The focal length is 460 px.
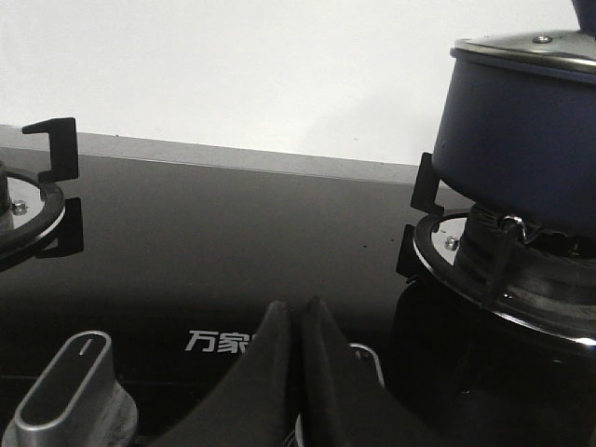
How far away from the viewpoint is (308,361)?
0.300 ft

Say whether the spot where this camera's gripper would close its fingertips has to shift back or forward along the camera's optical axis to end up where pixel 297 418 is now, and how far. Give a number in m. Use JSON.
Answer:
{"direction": "forward", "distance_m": 0.028}

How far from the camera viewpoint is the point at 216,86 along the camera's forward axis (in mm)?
526

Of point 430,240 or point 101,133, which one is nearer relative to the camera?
point 430,240

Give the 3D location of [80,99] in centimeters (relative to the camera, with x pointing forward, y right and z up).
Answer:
(52.2, -24.6, 11.9)

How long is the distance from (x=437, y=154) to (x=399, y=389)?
163mm

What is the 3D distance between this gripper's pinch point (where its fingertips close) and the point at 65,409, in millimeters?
79

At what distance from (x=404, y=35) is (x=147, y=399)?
0.459 meters

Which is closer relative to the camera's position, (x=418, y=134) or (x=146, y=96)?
(x=146, y=96)

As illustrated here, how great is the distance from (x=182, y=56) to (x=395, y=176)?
0.274 metres

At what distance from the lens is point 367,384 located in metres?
0.078

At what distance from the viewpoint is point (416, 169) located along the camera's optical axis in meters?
0.566

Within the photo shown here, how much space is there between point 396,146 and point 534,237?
1.032 feet

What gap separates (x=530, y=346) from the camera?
262 millimetres

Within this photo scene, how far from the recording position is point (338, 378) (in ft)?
0.259

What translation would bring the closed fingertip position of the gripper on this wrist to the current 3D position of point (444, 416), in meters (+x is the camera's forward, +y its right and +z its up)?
(0.093, 0.067, -0.063)

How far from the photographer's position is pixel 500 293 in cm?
28.7

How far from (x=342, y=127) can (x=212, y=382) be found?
0.395 metres

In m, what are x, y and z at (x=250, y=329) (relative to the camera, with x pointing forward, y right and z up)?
(0.250, -0.026, -0.067)

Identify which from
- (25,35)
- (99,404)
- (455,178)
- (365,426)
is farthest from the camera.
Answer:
(25,35)

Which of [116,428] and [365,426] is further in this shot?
[116,428]

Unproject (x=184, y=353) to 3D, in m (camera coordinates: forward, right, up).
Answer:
(0.228, -0.056, -0.073)

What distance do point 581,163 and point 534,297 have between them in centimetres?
9.3

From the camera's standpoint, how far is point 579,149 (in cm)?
23.5

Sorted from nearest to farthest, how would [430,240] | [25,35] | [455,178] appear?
1. [455,178]
2. [430,240]
3. [25,35]

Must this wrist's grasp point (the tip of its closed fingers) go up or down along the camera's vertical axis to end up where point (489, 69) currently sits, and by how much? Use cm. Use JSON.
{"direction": "up", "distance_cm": 11.0}

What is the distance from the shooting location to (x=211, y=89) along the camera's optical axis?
52.7 centimetres
